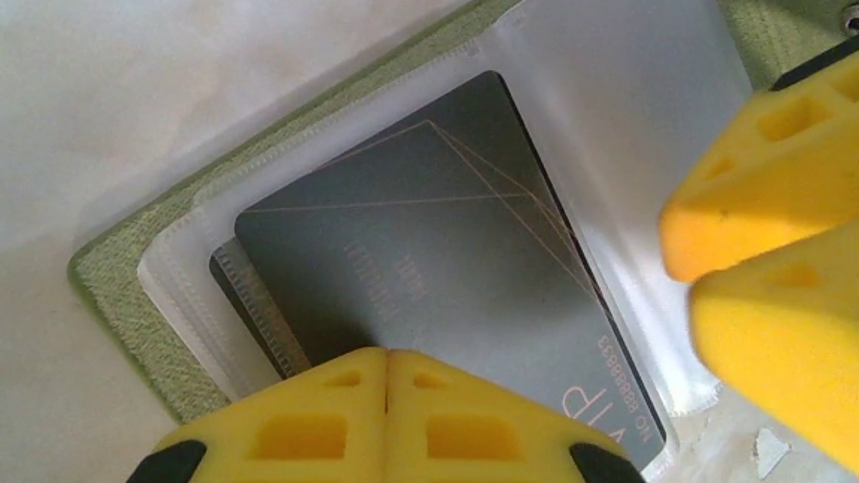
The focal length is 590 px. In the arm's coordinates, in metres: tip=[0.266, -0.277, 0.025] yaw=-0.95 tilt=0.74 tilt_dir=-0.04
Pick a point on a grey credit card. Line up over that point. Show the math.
Grey credit card: pixel (435, 237)
Where the gripper would land: (356, 367)
Offset right in the picture ≈ 0.010 m
Offset up in the picture ≈ 0.023 m
Picture right, in the arm's axes = (cos(yaw), sin(yaw)) = (cos(-0.95), sin(-0.95)) = (0.582, -0.813)
Picture up, in the arm's axes = (-sin(yaw), cos(yaw)) = (0.813, 0.582)
Move = offset right × picture right + offset up × picture up = 0.010 × (0.582, -0.813) + 0.023 × (0.813, 0.582) = (0.025, 0.005) m
New position = tip + move = (0.266, -0.277) + (0.025, 0.005) = (0.291, -0.272) m
Length of the move = √(0.025² + 0.005²) = 0.025 m
Lined up already (within 0.02 m)? 0.025 ≥ 0.02, so no
